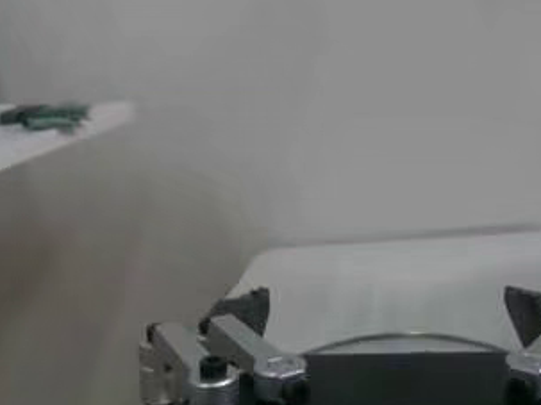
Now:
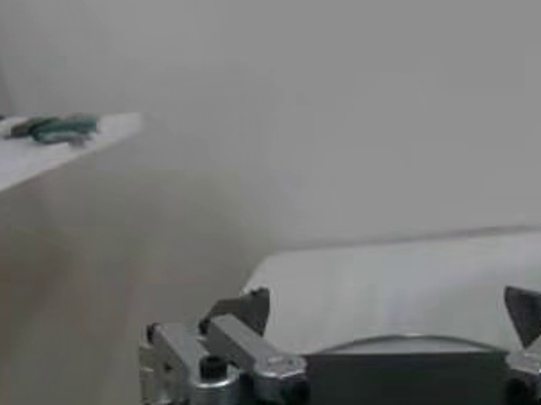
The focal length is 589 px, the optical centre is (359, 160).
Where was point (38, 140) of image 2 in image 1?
[26, 126]
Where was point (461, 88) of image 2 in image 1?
[461, 82]
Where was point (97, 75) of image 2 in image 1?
[89, 63]
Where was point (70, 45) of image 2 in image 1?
[62, 32]
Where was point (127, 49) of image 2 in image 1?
[121, 36]
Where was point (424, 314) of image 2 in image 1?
[421, 311]
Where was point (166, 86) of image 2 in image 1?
[161, 75]
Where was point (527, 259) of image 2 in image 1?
[526, 257]
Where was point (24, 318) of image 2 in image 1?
[10, 311]
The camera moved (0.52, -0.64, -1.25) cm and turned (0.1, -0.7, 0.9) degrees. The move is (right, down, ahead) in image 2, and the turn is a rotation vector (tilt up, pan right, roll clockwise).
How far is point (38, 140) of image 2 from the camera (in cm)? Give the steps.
In image 1: (26, 126)
Lens distortion: small
With the camera's turn undone = (26, 126) rotated by (-0.1, 0.7, -0.9) degrees = (35, 132)
Parallax in y = 132 - 140 = -8 px, too small to triangulate
Estimated depth ≈ 52.9 cm
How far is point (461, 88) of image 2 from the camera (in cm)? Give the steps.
In image 1: (461, 82)
Lens distortion: small
With the camera's turn undone = (461, 82) rotated by (-0.1, 0.7, -0.9) degrees = (467, 81)
Parallax in y = 81 - 88 = -7 px, too small to triangulate
Estimated depth ≈ 67.0 cm
